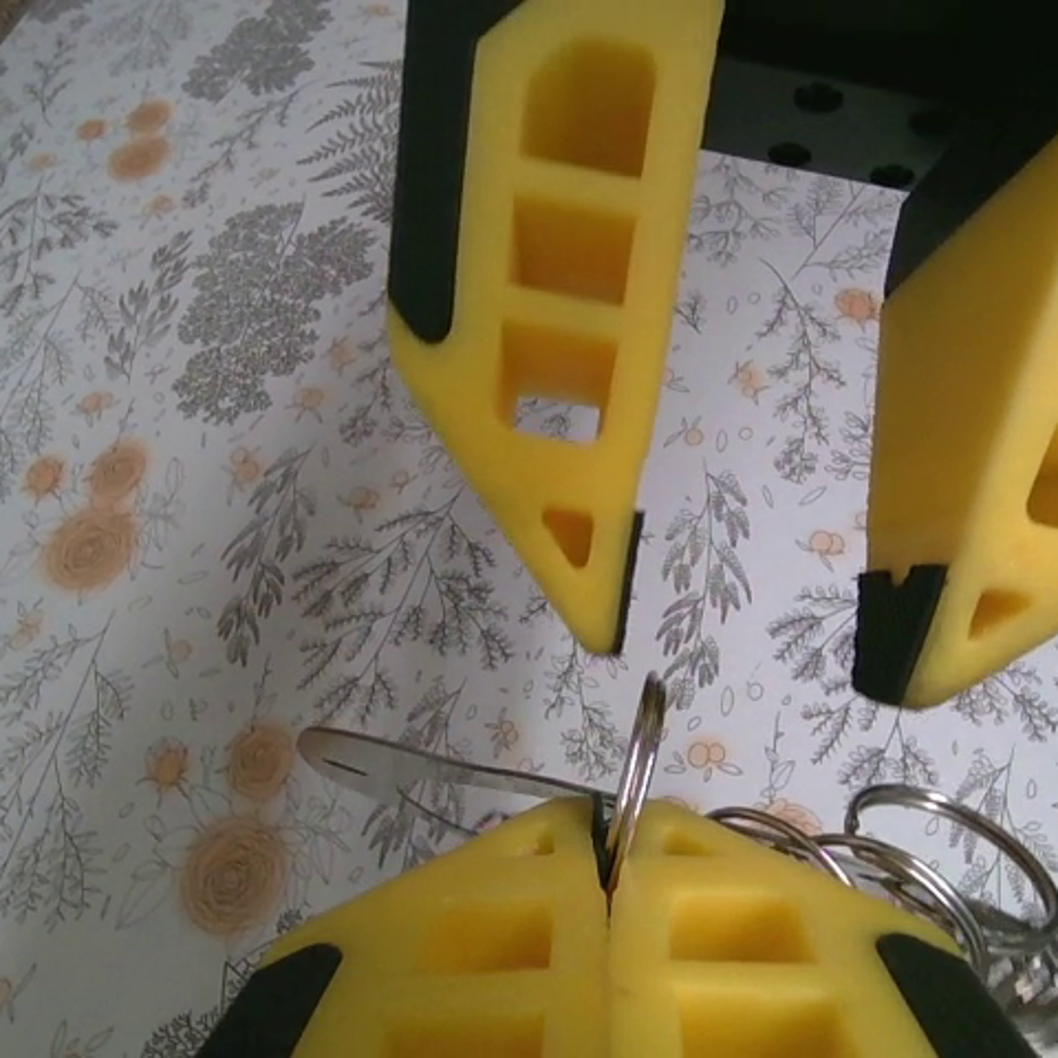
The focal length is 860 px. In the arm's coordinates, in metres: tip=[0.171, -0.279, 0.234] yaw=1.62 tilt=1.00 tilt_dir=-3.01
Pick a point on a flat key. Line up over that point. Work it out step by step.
Flat key: at (397, 768)
Where the gripper would land: (697, 979)
Gap right in the image ≈ -0.108 m
Gap up in the image ≈ 0.073 m
Image right, in the arm's axes = (cos(yaw), sin(yaw)) = (cos(1.62), sin(1.62)) = (-0.049, 0.999)
Image up, in the arm's axes = (-sin(yaw), cos(yaw)) = (-0.999, -0.049)
Move = gap right · image right + gap up · image up = -0.108 · (-0.049, 0.999) + 0.073 · (-0.999, -0.049) = (-0.068, -0.111) m
Target = tip + move = (0.171, -0.279) + (-0.068, -0.111) = (0.103, -0.390) m
Distance to move = √((-0.068)² + (-0.111)²) = 0.130 m
Already lined up (within 0.02 m)? 0.130 ≥ 0.02, so no
